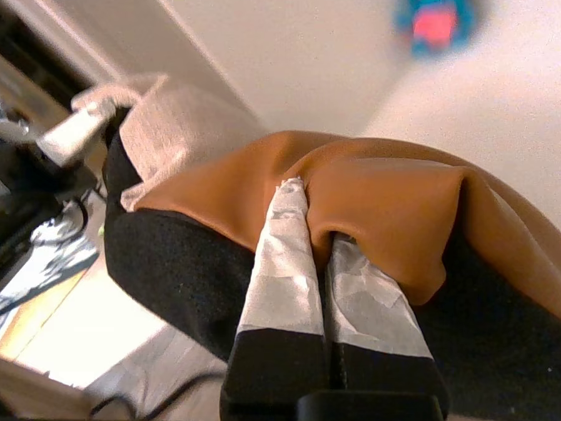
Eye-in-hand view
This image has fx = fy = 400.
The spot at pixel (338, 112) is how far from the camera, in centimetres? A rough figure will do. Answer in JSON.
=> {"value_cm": 74}
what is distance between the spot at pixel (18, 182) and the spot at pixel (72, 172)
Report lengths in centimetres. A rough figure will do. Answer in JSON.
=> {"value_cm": 4}
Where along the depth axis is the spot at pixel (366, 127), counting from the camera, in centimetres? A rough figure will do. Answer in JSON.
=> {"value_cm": 79}
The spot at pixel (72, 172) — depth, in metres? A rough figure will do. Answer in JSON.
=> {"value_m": 0.33}
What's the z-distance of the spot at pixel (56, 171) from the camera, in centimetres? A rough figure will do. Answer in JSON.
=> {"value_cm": 33}
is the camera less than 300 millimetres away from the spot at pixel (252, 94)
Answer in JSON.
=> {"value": false}
